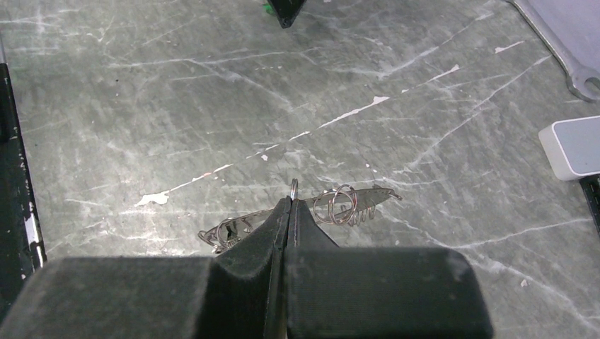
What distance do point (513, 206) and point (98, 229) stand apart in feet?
1.535

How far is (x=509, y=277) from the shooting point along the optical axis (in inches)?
12.88

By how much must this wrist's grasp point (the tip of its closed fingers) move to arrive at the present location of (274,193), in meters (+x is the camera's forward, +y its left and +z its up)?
(0.201, 0.029, -0.011)

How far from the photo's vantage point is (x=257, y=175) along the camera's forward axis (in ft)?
1.170

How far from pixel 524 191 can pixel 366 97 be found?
0.217 meters

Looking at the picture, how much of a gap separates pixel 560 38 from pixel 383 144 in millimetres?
309

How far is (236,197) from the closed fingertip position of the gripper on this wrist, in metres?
0.212

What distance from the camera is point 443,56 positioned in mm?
417

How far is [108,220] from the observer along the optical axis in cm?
33.6

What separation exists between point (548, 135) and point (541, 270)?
0.160 metres

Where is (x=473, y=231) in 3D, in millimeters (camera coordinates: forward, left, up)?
(342, -189, -71)

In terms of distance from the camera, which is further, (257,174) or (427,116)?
(427,116)

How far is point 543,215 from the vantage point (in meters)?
0.350

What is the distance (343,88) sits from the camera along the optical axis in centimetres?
39.7

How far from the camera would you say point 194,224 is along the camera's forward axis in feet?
1.105

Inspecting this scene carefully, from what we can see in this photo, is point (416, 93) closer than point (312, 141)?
No

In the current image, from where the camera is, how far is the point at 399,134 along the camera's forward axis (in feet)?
1.240

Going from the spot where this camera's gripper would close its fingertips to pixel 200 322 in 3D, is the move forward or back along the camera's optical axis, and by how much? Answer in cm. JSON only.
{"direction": "back", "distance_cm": 11.7}

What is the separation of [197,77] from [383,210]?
0.941 feet

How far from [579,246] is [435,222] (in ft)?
0.535

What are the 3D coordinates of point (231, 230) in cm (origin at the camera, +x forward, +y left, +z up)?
(33.5, 8.1, -6.8)

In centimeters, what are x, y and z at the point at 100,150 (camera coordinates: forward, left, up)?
(36.2, 24.4, 2.1)

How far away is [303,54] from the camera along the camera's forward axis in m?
0.412

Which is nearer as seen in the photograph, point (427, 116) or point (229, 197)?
point (229, 197)

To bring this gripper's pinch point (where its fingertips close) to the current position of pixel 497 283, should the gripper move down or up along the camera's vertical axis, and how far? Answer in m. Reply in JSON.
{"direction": "down", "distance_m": 0.105}
